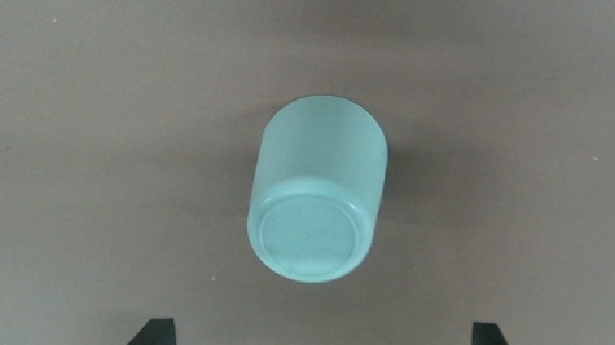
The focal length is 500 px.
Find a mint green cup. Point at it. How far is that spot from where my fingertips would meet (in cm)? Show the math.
Where the fingertips would meet: at (328, 334), depth ~ 16.4 cm
Mint green cup: at (323, 156), depth ~ 23.0 cm
Forward = object depth - fingertip depth = 23.0 - 16.4 = 6.6 cm
Right of the fingertips ~ -0.7 cm
Down from the fingertips ~ -5.7 cm
Straight-line distance = sqrt(forward**2 + right**2 + down**2) = sqrt(6.6**2 + (-0.7)**2 + (-5.7)**2) = 8.7 cm
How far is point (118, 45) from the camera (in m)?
0.269
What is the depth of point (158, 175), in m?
0.304
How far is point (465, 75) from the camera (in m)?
0.274
